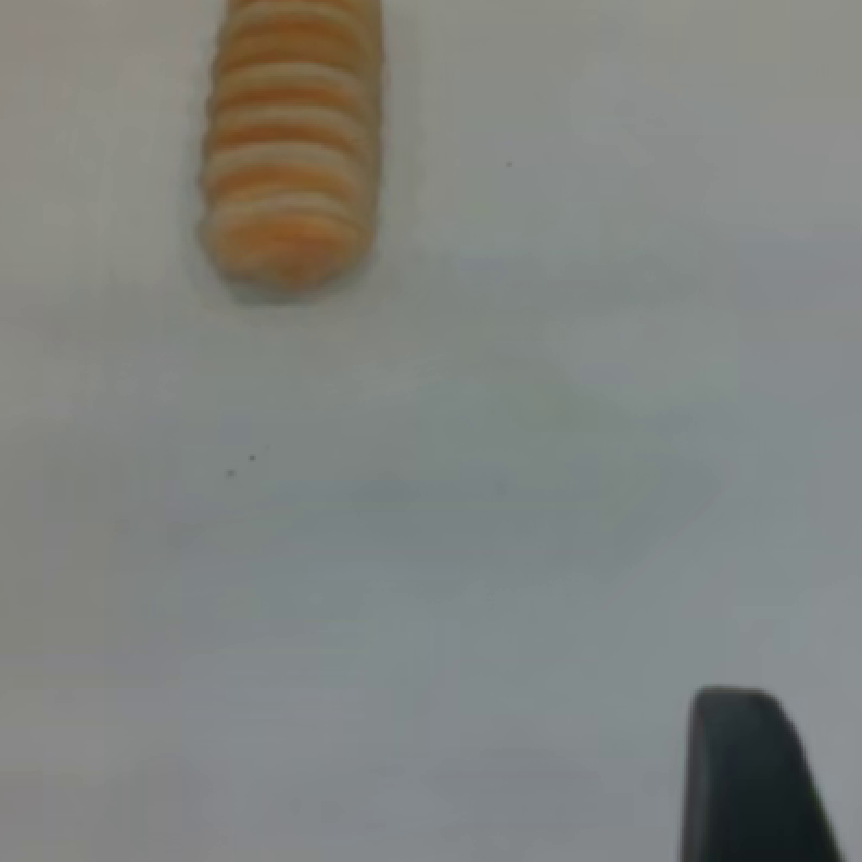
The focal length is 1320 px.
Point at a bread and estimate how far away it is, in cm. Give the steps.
Position in the image: (289, 179)
Edges: (208, 109), (381, 124)
Apparent size = √((381 − 208)² + (124 − 109)²) = 174 px
Real size ≈ 6.4 cm
Depth = focal length × real size / apparent size = 1320 × 6.4 / 174 = 48.6 cm
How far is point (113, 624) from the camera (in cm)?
44.2
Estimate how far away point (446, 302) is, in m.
0.498
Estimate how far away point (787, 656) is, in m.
0.439
